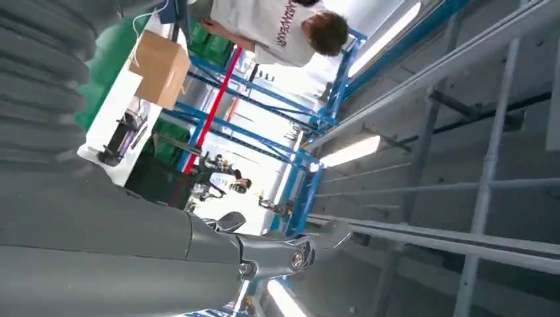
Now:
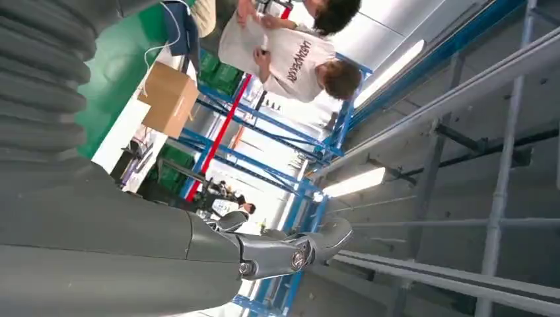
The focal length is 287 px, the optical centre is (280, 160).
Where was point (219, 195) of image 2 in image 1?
[216, 168]
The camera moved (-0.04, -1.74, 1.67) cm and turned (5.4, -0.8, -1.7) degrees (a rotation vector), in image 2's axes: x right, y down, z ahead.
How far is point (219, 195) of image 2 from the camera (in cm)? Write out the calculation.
Same point in image 1: (216, 168)
Lens distortion: small
Without the rotation = (216, 168) rotated by (-5.4, 0.8, 1.7) degrees = (219, 193)
Parallax in y = 193 − 195 = -2 px, too small to triangulate
Depth by eye ≈ 437.0 cm
